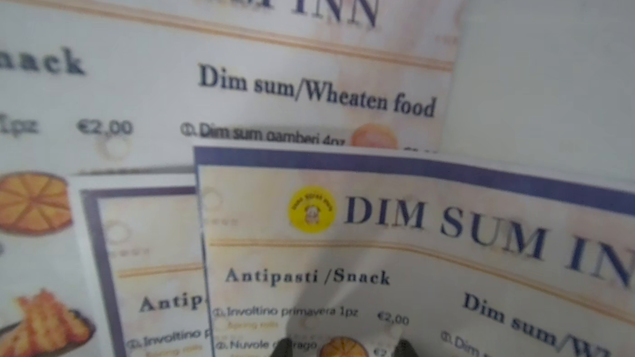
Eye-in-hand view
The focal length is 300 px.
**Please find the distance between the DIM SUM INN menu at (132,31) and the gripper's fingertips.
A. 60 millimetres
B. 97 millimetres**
B

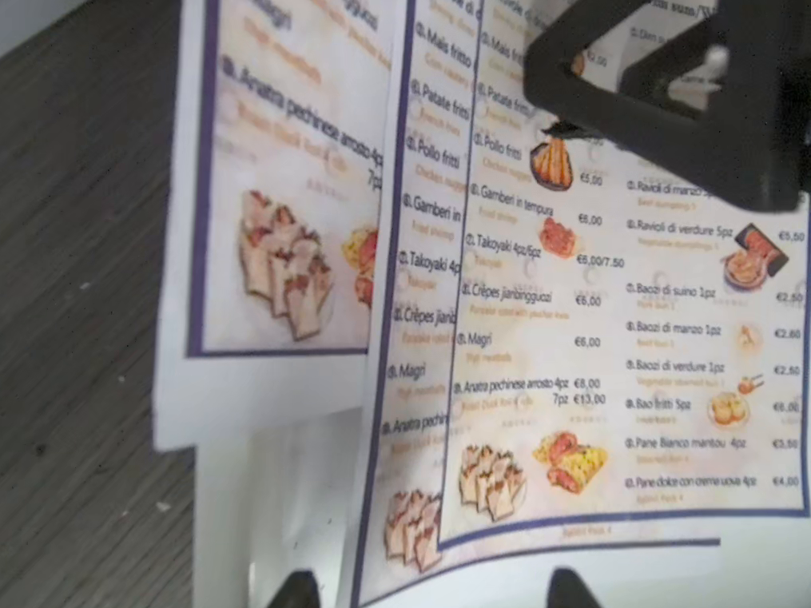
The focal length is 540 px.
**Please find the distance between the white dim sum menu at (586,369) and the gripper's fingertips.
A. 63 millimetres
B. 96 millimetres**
B

